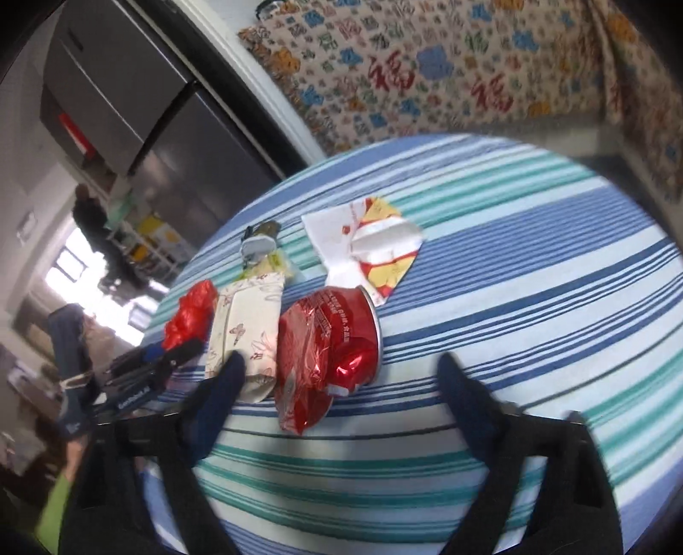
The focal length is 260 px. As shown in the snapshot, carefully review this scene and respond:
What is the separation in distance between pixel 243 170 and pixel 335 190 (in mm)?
721

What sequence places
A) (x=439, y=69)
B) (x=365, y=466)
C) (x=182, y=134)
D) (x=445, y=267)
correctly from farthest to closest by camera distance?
(x=182, y=134) → (x=439, y=69) → (x=445, y=267) → (x=365, y=466)

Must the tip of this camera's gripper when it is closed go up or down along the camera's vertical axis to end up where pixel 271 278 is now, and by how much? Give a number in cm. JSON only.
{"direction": "up", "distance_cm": 3.9}

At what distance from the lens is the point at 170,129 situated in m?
0.705

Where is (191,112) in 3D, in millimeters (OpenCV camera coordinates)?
(-498, -569, 641)

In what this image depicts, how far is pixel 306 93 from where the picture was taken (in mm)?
606

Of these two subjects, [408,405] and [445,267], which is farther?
[445,267]

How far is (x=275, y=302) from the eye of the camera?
16.7 centimetres

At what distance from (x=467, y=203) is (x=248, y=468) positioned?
0.836ft

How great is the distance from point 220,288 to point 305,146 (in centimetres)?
60.9

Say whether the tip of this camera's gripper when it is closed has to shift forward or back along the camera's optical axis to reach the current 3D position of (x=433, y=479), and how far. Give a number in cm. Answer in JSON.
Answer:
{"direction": "back", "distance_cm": 3.6}

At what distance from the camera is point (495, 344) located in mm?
118

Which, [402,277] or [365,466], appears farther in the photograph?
[402,277]

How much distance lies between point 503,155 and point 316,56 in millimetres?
604

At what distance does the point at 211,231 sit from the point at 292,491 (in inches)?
52.99

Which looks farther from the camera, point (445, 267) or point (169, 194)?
point (169, 194)

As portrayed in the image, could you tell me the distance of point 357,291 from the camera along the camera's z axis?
12.5 cm

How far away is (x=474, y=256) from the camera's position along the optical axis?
0.506 feet

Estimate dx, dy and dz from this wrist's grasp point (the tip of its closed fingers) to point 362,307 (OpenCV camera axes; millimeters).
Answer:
(9, -25, -13)

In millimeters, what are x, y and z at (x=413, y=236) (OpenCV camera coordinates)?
(53, -32, 180)

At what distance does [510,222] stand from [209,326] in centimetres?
28.9

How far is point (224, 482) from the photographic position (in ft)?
0.452

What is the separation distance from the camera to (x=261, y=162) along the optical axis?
80.4 centimetres

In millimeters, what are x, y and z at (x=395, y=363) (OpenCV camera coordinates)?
(32, 47, 142)

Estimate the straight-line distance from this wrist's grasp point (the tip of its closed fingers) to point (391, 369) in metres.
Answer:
0.033

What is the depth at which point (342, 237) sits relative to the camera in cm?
19.1

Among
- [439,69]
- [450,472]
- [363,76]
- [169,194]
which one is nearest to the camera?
[450,472]
